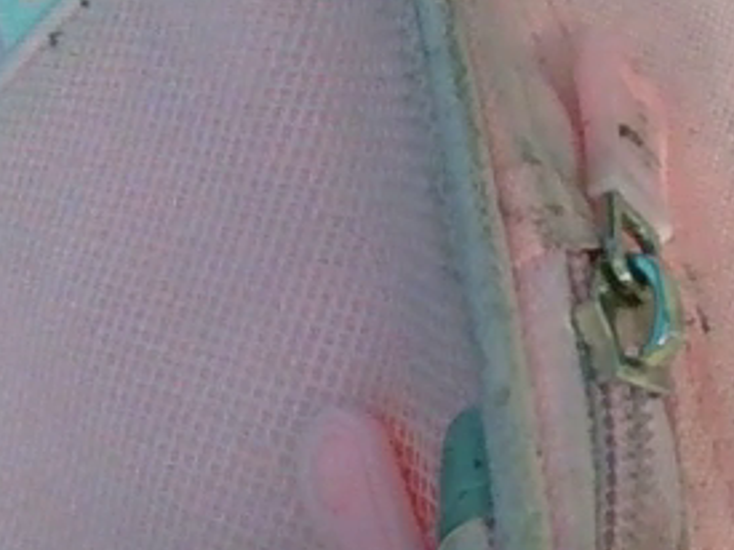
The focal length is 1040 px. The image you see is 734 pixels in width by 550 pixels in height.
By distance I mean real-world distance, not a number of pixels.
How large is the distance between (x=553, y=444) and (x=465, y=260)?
0.68 inches

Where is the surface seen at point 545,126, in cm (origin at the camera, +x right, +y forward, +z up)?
(1.8, 10.2, 1.4)

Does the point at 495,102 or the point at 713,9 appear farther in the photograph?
the point at 713,9

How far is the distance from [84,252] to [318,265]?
40mm

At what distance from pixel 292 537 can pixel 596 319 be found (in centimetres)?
4.4

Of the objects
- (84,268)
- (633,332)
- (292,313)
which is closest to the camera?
(633,332)

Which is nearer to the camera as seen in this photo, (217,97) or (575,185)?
(575,185)

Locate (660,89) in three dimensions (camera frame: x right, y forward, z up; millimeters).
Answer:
(34, 119, 21)

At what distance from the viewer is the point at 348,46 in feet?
0.37

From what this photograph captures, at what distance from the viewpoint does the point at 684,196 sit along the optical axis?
11.5cm

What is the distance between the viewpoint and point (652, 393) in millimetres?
88

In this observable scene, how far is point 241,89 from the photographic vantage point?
12.2 centimetres

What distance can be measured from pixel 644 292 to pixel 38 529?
3.58 inches

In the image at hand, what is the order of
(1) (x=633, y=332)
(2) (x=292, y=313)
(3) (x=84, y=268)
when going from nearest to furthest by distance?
(1) (x=633, y=332) < (2) (x=292, y=313) < (3) (x=84, y=268)

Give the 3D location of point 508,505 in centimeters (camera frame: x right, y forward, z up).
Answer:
(1.1, 7.6, -1.7)

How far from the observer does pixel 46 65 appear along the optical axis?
146 mm

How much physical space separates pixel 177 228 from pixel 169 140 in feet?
0.04

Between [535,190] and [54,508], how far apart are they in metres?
0.08

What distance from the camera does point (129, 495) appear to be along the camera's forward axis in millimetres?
130

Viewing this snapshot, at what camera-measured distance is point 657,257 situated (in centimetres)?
9.5

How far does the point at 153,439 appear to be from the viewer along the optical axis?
12.7 centimetres

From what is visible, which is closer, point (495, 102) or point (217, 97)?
point (495, 102)

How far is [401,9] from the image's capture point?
10.5cm
